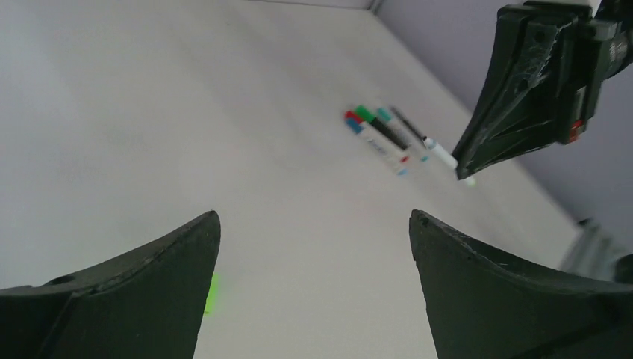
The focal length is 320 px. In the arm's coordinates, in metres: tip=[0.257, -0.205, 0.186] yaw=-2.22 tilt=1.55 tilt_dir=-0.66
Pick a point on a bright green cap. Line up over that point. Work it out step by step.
Bright green cap: at (363, 112)
Where the gripper would land: (236, 319)
Gap right in the picture ~ 0.155 m
Gap up in the picture ~ 0.332 m
Picture right, in the arm's axes = (cos(yaw), sin(yaw)) = (cos(-2.22), sin(-2.22)) = (-0.605, -0.797)
Picture up, in the arm's axes = (-sin(yaw), cos(yaw)) = (0.797, -0.605)
Move = gap right * picture right + gap up * picture up = 0.155 * (-0.605, -0.797) + 0.332 * (0.797, -0.605) = (0.171, -0.324) m
New position = tip + move = (0.257, -0.205) + (0.171, -0.324) = (0.428, -0.529) m
Distance to move = sqrt(0.171**2 + (-0.324)**2) = 0.366 m
Lined up before the move (within 0.02 m)? 0.366 >= 0.02, so no
